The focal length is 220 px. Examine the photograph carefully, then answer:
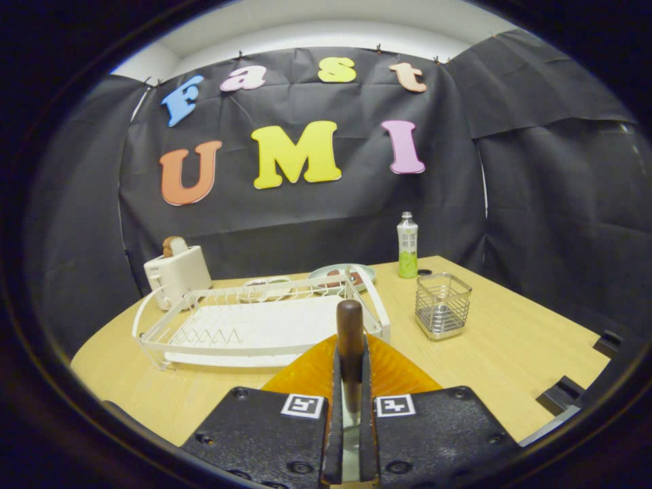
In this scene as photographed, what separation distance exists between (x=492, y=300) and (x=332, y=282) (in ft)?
1.276

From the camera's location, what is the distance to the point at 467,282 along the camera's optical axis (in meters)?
0.492

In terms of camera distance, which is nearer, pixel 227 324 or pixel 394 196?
pixel 227 324

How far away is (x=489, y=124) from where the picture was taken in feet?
2.093

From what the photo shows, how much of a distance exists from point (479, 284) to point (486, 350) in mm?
292

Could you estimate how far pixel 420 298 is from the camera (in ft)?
1.200

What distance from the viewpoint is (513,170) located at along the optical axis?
0.610 meters

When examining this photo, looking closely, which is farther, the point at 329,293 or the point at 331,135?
the point at 331,135

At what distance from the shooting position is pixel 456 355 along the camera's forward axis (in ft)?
0.811

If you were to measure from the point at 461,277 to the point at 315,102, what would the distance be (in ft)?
3.077

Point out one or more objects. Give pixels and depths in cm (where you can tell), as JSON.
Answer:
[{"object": "small metal wire basket", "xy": [443, 305]}, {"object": "white wire dish rack", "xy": [267, 325]}, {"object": "green-labelled bottle", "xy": [407, 246], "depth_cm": 58.0}, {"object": "amber ribbed plate", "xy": [310, 374], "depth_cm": 9.0}, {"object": "spoon", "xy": [350, 318], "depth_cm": 10.8}, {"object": "white toaster", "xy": [177, 275], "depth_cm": 46.6}]

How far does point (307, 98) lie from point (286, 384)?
102.2 cm

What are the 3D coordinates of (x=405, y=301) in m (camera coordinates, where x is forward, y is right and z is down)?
(0.463, 0.180, 0.152)

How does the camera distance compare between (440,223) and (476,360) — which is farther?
(440,223)

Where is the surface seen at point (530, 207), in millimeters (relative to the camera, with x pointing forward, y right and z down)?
(561, 796, -181)

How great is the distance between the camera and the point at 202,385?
223 mm

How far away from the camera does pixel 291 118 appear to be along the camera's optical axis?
0.744 m

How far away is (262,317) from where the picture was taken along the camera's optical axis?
0.438 meters
